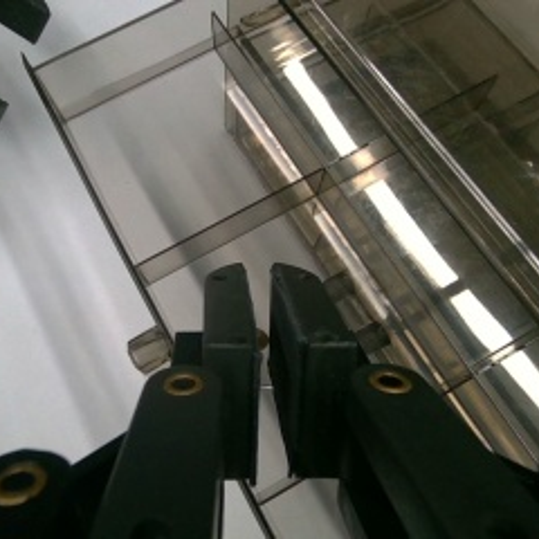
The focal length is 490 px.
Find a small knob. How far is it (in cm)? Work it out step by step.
Location: (149, 346)
Edges: (131, 361), (170, 337)
Size in pixels = √((170 − 131)² + (361 − 337)²) = 46 px
Actual size ≈ 1.2 cm
Depth = focal length × actual size / size in pixels = 490 × 1.2 / 46 = 12.8 cm
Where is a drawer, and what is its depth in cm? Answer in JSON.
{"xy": [113, 147], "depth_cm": 25.4}
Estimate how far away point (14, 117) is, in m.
0.26
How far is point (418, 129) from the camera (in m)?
0.13
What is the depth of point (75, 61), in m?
0.16
